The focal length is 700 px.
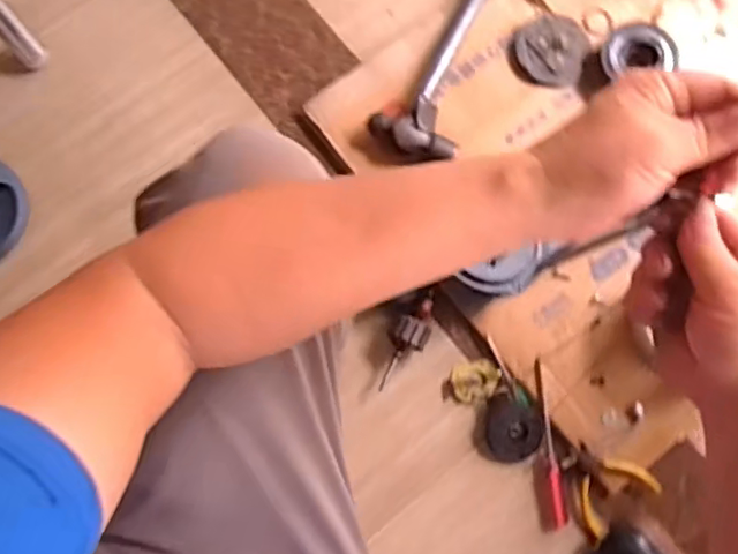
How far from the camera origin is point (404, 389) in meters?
0.881

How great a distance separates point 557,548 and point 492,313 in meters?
0.291

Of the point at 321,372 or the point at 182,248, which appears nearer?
the point at 182,248

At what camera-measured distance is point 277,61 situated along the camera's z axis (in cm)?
97.8

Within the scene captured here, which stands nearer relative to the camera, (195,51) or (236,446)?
(236,446)

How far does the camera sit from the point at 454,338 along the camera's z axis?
0.885m

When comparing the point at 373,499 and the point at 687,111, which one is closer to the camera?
the point at 687,111

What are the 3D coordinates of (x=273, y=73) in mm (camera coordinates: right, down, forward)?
(-132, -282, 972)

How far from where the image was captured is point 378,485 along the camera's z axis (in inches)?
33.60

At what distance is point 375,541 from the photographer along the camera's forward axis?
0.833 meters

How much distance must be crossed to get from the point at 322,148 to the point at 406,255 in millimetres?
597

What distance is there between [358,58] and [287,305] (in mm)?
676

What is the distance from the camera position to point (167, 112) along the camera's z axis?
3.142 ft

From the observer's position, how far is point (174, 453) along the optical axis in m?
0.442

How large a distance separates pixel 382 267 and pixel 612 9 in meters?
0.789

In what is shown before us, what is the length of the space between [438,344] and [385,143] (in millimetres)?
270

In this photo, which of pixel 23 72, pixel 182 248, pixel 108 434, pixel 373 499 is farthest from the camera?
pixel 23 72

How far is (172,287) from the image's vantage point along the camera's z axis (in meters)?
0.353

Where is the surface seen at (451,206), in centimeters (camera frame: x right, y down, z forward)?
(4.3, -3.7, 36.8)

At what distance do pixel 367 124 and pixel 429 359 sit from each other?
31.6cm

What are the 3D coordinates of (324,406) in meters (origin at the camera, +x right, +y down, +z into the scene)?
(-0.030, 0.089, 0.482)

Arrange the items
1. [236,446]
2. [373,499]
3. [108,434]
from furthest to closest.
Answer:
1. [373,499]
2. [236,446]
3. [108,434]

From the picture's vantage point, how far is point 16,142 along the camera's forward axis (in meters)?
0.939
